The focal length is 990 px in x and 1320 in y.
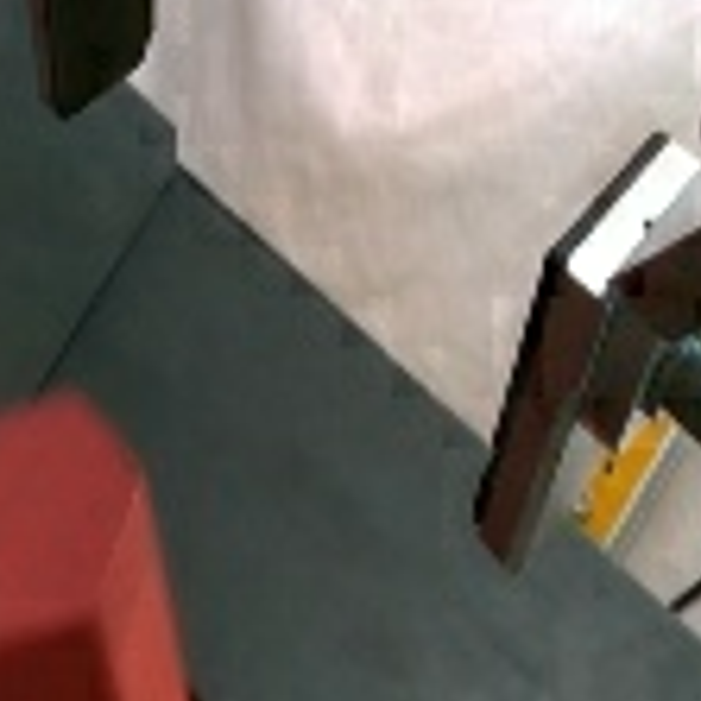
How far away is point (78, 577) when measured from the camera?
122mm

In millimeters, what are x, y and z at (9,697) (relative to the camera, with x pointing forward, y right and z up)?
(123, -45, -34)

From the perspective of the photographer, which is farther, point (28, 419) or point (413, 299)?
point (413, 299)

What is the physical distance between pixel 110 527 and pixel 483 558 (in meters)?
0.370

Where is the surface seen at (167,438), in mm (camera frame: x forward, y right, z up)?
(503, -95, -34)

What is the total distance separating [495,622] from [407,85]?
13.00 inches

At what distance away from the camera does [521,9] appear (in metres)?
0.672

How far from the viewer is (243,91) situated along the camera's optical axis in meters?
0.756

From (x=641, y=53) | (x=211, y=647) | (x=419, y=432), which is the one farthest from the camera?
(x=641, y=53)

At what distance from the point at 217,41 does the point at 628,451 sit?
0.403 metres

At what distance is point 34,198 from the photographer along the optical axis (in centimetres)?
52.6

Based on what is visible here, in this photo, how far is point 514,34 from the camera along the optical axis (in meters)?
0.669

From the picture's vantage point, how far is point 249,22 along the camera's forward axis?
76.9 centimetres

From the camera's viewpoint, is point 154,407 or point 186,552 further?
point 154,407

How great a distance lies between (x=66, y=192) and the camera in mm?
552

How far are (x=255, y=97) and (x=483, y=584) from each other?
0.382m

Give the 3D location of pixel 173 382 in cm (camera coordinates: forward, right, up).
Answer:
(52.8, -9.6, -1.3)

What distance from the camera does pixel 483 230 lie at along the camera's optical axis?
647mm

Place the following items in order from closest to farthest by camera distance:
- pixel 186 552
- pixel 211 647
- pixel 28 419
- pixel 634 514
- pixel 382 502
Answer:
pixel 28 419 < pixel 211 647 < pixel 186 552 < pixel 382 502 < pixel 634 514

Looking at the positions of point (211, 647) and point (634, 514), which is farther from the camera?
point (634, 514)

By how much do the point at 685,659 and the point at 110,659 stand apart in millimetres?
386

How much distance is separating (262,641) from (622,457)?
0.232 meters

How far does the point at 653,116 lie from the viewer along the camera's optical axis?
619 millimetres
